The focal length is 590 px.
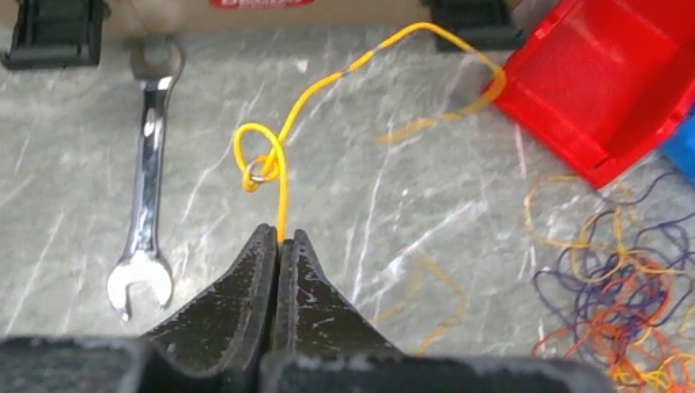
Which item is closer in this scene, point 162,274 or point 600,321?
point 162,274

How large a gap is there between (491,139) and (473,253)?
9.7 cm

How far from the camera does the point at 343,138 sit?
0.483 metres

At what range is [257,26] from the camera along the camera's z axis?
1.572 feet

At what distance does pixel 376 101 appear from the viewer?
0.492m

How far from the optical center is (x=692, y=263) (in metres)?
0.498

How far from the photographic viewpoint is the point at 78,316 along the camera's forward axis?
17.16 inches

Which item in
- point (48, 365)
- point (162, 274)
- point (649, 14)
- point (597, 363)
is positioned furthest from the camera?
point (649, 14)

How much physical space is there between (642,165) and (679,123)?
81mm

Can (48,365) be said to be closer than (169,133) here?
Yes

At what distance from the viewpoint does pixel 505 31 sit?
34.9 centimetres

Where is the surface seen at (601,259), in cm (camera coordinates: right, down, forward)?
(20.5, 5.0, 49.1)

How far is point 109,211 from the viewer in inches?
17.76

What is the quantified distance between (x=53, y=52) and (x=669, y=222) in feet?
1.573

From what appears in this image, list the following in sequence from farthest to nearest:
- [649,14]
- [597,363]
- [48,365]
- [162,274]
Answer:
[649,14] → [597,363] → [162,274] → [48,365]

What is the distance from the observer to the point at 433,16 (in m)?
0.367

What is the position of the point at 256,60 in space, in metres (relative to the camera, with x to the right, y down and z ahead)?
(-0.077, -0.114, 0.486)

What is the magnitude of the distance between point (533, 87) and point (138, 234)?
0.348 meters

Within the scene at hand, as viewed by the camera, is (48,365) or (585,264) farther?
(585,264)

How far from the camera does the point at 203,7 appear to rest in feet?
1.398

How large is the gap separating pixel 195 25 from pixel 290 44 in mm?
81

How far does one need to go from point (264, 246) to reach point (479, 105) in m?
0.408

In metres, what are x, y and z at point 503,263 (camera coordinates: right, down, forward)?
(0.124, 0.053, 0.481)
